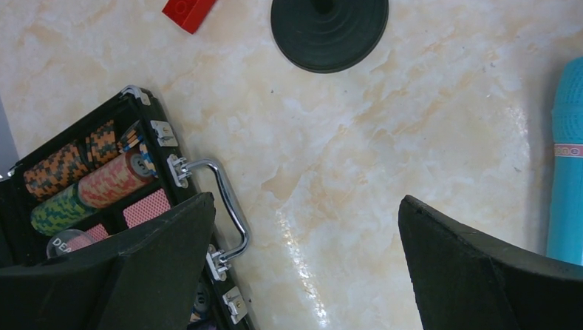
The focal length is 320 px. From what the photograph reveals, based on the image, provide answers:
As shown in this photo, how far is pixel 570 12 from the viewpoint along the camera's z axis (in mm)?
239

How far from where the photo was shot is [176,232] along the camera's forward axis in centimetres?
10.9

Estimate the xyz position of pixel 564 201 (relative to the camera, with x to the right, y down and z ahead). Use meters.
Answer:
(0.197, 0.026, 0.221)

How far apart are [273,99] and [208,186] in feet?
0.370

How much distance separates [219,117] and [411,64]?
0.640 feet

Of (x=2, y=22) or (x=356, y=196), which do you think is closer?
(x=356, y=196)

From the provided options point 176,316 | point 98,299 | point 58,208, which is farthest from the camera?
point 58,208

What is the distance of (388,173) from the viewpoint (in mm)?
284

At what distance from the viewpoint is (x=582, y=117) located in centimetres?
20.6

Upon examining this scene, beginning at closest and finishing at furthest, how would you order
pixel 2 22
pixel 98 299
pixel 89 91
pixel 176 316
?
1. pixel 98 299
2. pixel 176 316
3. pixel 89 91
4. pixel 2 22

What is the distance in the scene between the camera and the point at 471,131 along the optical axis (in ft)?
0.861

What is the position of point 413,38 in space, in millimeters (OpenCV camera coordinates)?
(108, -112, 276)

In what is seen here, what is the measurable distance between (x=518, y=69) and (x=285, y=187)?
0.225 m

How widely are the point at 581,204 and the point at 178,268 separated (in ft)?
0.863

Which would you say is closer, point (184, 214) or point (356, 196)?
point (184, 214)

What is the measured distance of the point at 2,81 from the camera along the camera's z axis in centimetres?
43.6

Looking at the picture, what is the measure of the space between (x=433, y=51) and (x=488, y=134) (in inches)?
3.33

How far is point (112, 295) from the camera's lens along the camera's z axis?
7.4 cm

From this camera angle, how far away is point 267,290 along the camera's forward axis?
321mm

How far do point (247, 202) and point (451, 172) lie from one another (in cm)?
19.3

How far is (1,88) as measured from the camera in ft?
1.433

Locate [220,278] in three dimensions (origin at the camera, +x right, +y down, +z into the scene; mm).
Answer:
(-66, 105, 299)
